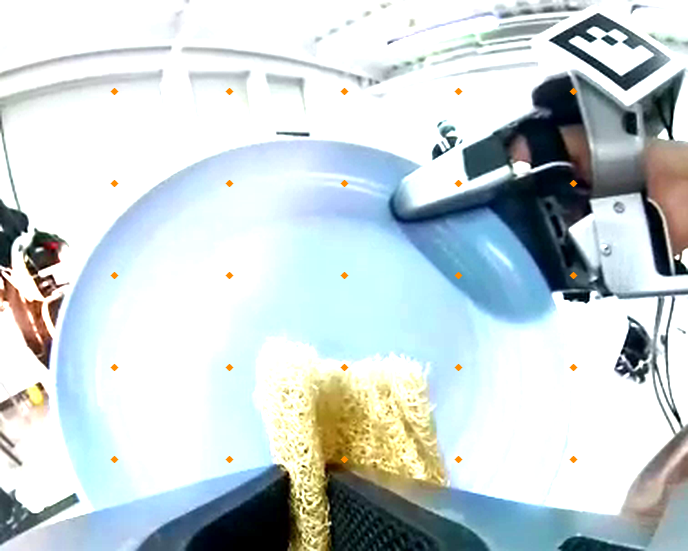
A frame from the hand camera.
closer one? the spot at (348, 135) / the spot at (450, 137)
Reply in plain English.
The spot at (450, 137) is closer to the camera.
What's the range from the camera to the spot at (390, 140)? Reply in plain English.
That's 4.58 m.
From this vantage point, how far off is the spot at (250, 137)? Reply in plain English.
It's roughly 3.06 m from the lens.
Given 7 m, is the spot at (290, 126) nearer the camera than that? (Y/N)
Y
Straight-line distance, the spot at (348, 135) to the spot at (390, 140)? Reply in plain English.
Straight line: 0.88 m.
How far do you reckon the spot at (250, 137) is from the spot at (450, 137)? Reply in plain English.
Somewhere around 2.21 m.
